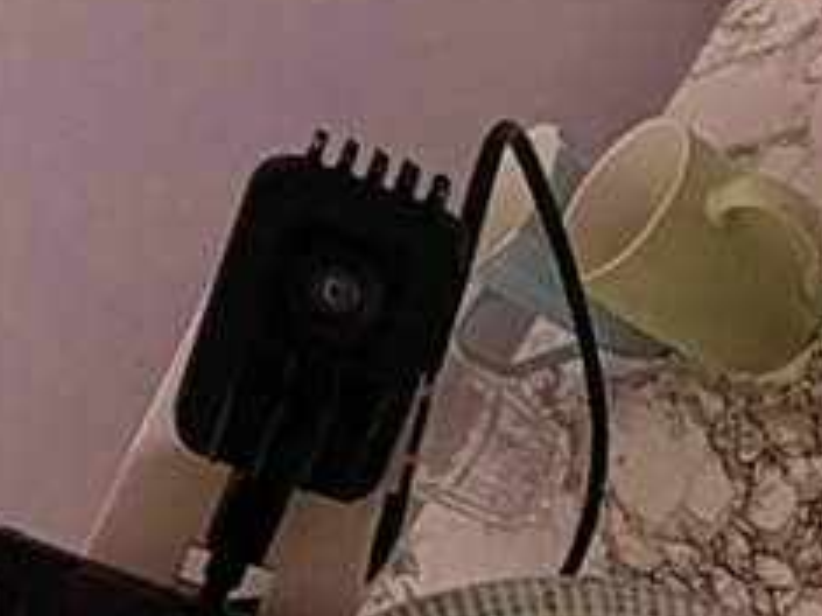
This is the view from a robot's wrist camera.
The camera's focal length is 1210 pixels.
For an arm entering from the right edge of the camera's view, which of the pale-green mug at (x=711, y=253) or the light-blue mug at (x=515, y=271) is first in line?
The pale-green mug

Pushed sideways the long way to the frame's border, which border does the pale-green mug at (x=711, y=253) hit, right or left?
Left

